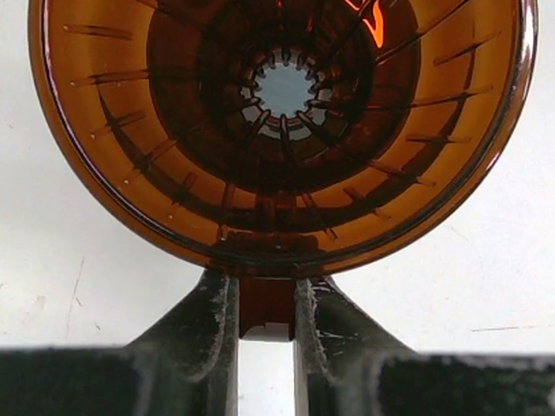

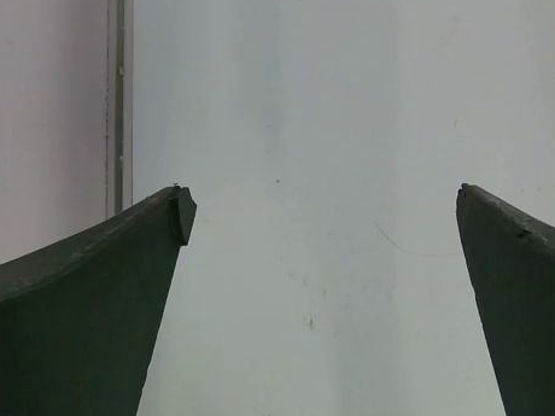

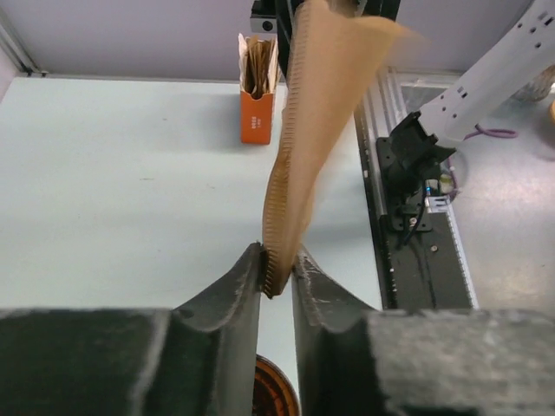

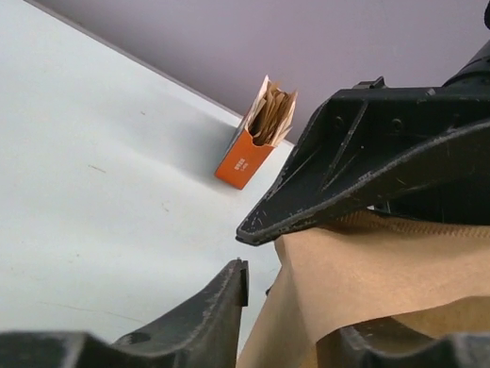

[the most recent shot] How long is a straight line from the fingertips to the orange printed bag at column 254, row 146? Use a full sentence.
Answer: The orange printed bag at column 254, row 146 lies roughly 0.427 m from the fingertips.
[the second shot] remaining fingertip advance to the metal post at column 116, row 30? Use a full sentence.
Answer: Along the tool axis, the metal post at column 116, row 30 sits beyond the tool tip by 0.301 m.
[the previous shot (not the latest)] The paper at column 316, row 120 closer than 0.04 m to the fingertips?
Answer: No
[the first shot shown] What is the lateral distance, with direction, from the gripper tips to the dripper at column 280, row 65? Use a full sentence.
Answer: Measured sideways from the fingers, the position of the dripper at column 280, row 65 is 0.003 m right.
